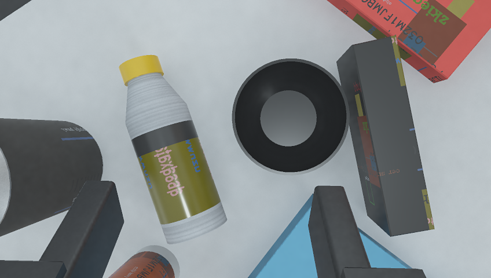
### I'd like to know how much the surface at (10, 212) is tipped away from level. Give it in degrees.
90

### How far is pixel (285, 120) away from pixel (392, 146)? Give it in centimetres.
8.5

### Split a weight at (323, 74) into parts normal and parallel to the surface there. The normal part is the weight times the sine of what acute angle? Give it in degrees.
14

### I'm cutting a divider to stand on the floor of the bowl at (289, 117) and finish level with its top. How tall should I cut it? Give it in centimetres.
2.8

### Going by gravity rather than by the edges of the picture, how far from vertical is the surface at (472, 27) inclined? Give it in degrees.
90

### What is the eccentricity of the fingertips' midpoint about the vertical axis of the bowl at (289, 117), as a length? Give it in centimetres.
4.8

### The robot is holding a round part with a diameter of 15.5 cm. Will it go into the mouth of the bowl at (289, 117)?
No

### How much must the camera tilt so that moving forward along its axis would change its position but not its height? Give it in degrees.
85

